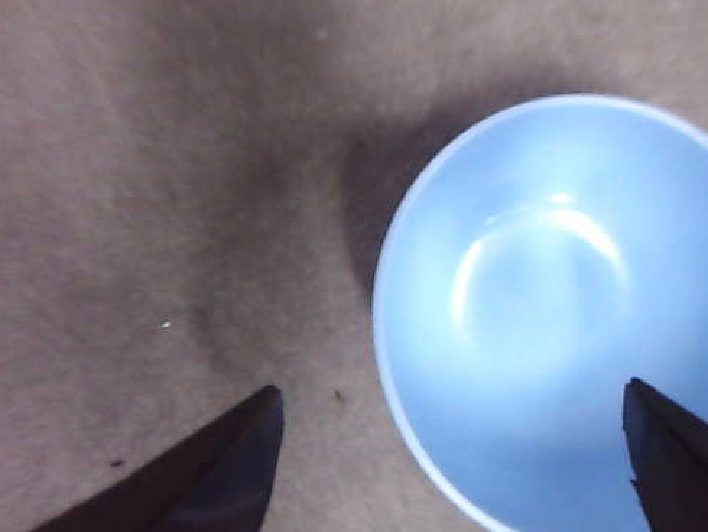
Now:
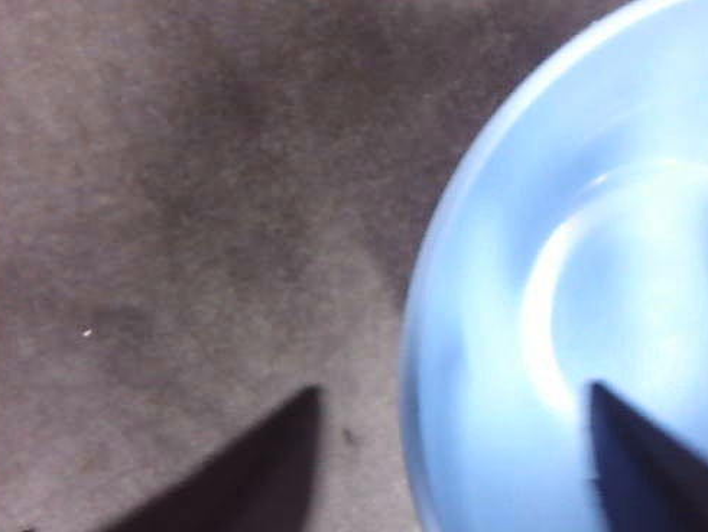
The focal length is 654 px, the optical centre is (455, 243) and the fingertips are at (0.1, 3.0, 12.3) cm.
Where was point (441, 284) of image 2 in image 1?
[397, 276]
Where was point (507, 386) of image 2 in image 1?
[443, 346]
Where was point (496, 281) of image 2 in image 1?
[434, 276]
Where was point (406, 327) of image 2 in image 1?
[375, 307]
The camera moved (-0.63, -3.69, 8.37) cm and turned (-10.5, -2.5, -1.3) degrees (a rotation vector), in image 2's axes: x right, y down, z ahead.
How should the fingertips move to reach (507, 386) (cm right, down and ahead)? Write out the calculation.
Match in image 1: (443, 346)
Lens distortion: small
Corrected for the turn = (443, 346) rotated by (10.5, 2.5, 1.3) degrees = (471, 225)
Disparity in y = 225 - 386 = -161 px
Pixels from centre = 225 - 243 = -18 px
Depth = (focal length × move down - pixels from centre × move ahead) / disparity = (654 × (-3.69) - (-18) × 8.37) / (-161) = (-2413.26 - (-150.66)) / (-161) = -2262.6 / (-161) = 14.1 cm
Right of the camera = (x - centre x) × depth / focal length = (507 - 455) × 14.1 / 654 = 1.1 cm
Down from the camera = (y - centre y) × depth / focal length = (386 - 243) × 14.1 / 654 = 3.1 cm
Offset = (right, down, depth) - fingertips = (1.1, 3.1, 14.1) - (0.1, 3.0, 12.3) = (1.0, 0.1, 1.8) cm
Between the fingers? no
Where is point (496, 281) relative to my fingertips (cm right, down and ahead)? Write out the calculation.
Match in image 1: (434, 276)
Lens distortion: small
Corrected for the turn = (434, 276) rotated by (10.5, 2.5, 1.3) degrees = (463, 155)
Disparity in y = 155 - 281 = -126 px
Pixels from centre = 155 - 243 = -88 px
Depth = (focal length × move down - pixels from centre × move ahead) / disparity = (654 × (-3.69) - (-88) × 8.37) / (-126) = (-2413.26 - (-736.56)) / (-126) = -1676.7 / (-126) = 13.3 cm
Right of the camera = (x - centre x) × depth / focal length = (496 - 455) × 13.3 / 654 = 0.8 cm
Down from the camera = (y - centre y) × depth / focal length = (281 - 243) × 13.3 / 654 = 0.8 cm
Offset = (right, down, depth) - fingertips = (0.8, 0.8, 13.3) - (0.1, 3.0, 12.3) = (0.7, -2.2, 1.0) cm
Between the fingers? no
